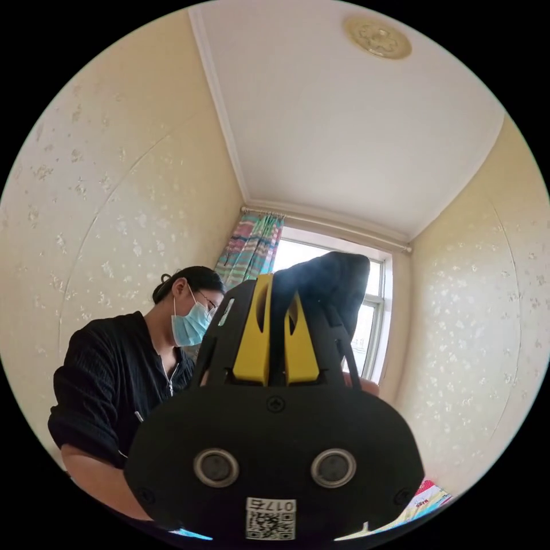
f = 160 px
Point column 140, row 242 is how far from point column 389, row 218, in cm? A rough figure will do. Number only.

326

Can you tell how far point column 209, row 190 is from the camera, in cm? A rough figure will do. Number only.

174

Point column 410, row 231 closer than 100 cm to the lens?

No.

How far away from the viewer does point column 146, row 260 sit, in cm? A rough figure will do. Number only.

115

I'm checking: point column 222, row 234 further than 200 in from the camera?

No.

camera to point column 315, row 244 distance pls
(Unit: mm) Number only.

2823

